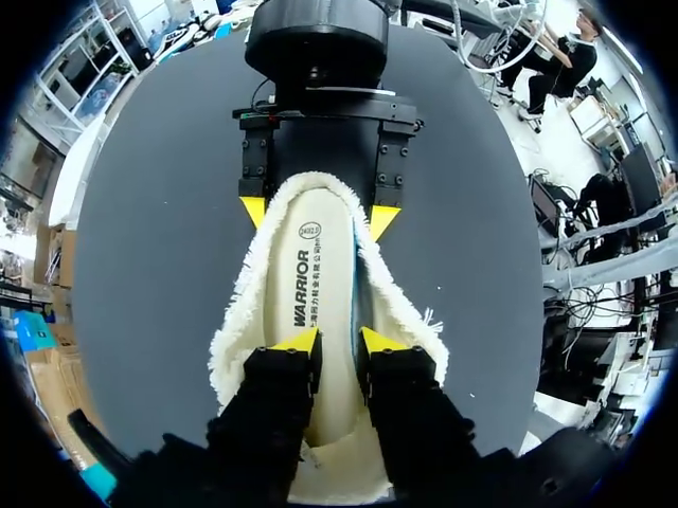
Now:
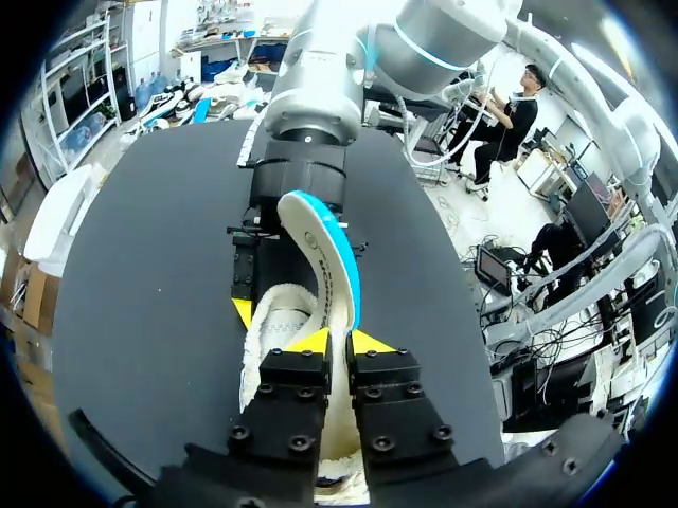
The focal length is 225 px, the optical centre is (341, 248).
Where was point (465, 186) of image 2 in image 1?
[517, 113]
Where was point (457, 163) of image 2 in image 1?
[509, 88]
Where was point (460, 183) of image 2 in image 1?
[512, 109]
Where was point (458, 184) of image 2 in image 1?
[510, 109]
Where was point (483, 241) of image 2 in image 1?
[533, 173]
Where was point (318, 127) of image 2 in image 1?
out of view
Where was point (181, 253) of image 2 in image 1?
[189, 158]
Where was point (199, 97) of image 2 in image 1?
[218, 25]
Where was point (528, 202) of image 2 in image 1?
[579, 147]
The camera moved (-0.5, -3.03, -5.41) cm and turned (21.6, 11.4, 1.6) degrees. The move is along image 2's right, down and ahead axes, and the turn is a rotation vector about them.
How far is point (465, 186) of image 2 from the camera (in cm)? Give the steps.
Match in image 1: (517, 113)
Lens distortion: too large to triangulate
Depth by eye ≈ 197.1 cm
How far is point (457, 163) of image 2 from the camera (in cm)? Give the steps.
Match in image 1: (509, 88)
Lens distortion: too large to triangulate
Depth by eye ≈ 196.1 cm
